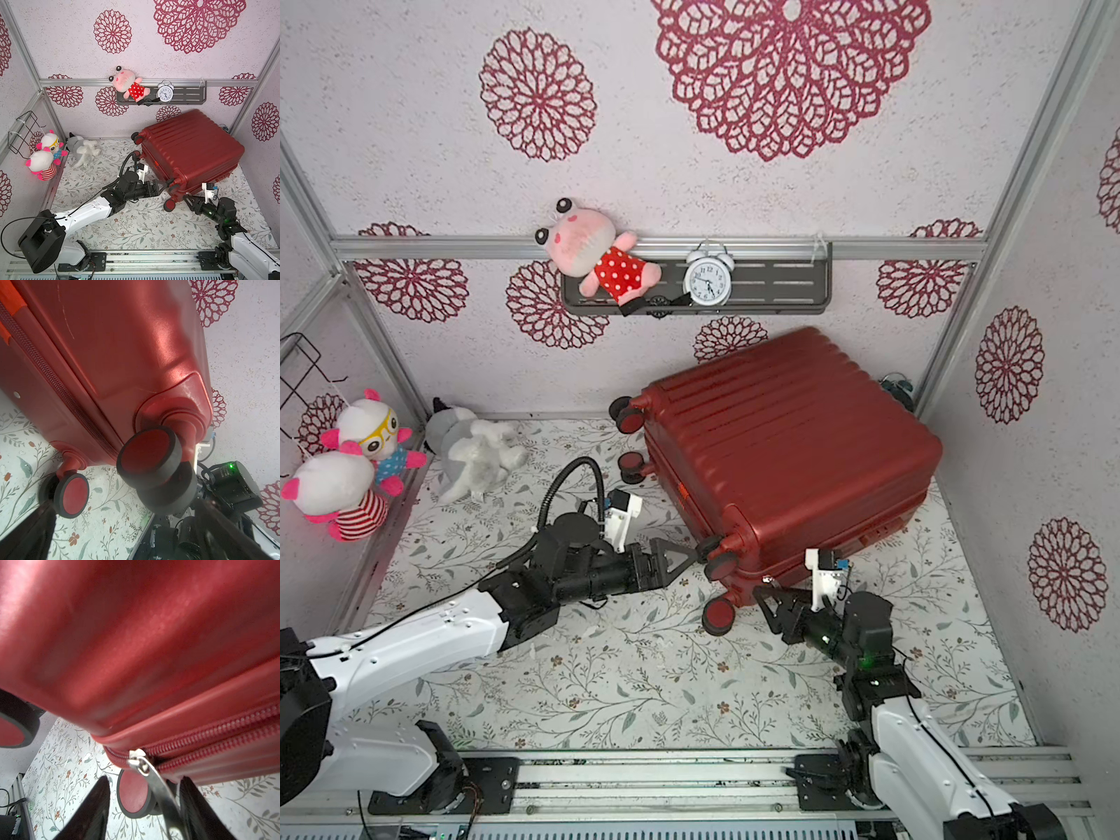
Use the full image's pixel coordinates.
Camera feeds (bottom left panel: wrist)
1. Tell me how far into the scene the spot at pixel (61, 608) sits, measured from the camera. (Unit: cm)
5 cm
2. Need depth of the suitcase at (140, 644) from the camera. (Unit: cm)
5 cm
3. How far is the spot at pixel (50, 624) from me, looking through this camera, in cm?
5 cm
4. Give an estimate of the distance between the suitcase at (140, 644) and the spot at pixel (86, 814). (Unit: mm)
69 mm
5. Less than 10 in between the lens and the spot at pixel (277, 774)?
Yes
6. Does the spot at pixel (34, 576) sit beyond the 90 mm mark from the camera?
No
